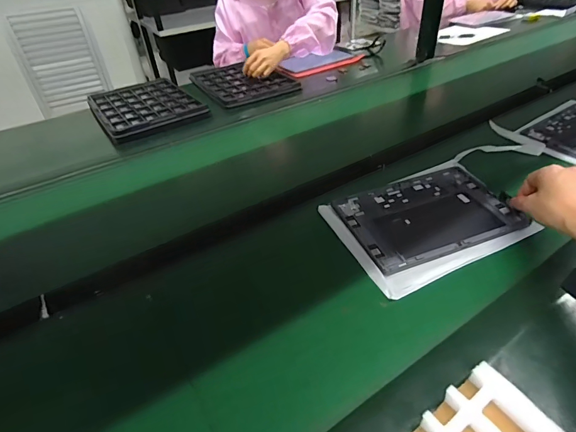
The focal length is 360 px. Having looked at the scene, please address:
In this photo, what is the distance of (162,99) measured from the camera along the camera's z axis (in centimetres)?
92.6

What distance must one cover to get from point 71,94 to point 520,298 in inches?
96.58

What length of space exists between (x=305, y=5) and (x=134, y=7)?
1809 millimetres

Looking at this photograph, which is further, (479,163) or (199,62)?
(199,62)

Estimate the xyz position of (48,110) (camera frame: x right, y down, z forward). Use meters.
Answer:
(-1.369, -0.604, 2.075)

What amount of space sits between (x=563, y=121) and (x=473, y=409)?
0.707 m

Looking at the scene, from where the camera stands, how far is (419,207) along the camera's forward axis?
56.8 cm

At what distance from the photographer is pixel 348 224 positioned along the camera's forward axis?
0.536 metres

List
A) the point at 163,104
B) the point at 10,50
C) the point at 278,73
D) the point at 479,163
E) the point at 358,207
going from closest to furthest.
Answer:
1. the point at 358,207
2. the point at 479,163
3. the point at 163,104
4. the point at 278,73
5. the point at 10,50

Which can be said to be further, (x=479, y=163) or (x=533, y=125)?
(x=533, y=125)

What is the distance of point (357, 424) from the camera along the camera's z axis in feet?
1.086

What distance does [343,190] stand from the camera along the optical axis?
632 mm

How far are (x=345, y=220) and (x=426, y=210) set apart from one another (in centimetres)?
13.2

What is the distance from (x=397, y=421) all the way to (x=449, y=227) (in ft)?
0.979

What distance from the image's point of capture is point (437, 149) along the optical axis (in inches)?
27.30

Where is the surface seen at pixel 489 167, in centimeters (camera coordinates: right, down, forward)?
(35.4, -8.5, 61.9)

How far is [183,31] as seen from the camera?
7.363 feet

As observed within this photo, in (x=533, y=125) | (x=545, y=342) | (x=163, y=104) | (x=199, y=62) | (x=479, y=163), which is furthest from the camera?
(x=199, y=62)

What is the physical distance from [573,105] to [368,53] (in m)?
0.623

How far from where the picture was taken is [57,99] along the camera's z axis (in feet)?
6.893

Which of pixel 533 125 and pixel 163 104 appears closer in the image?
pixel 533 125

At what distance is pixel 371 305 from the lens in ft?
1.457

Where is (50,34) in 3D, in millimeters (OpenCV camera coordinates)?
(-1277, -979, 1959)
